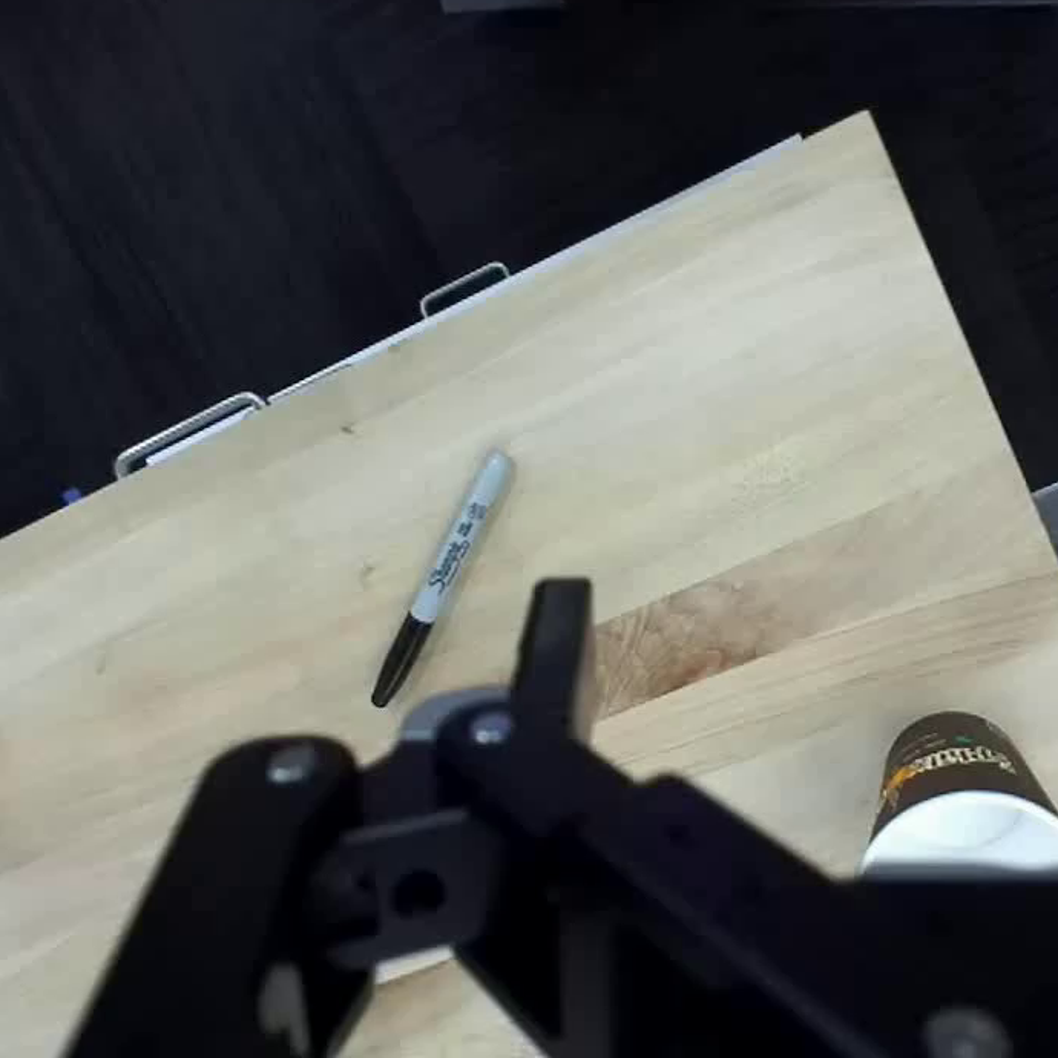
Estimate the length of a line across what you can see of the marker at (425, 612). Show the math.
True size ≈ 13.4 cm
Endpoints: (379, 707), (504, 454)
Apparent size = √((504 - 379)² + (707 - 454)²) = 282 px
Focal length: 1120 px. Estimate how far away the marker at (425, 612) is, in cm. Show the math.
Distance = focal length · true size / apparent size = 1120 · 13.4 / 282 = 53.2 cm
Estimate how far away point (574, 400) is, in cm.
49.1
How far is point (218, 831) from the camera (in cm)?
9.8
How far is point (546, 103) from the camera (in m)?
1.302
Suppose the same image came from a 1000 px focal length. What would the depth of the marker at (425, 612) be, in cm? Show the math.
Distance = focal length · true size / apparent size = 1000 · 13.4 / 282 = 47.5 cm
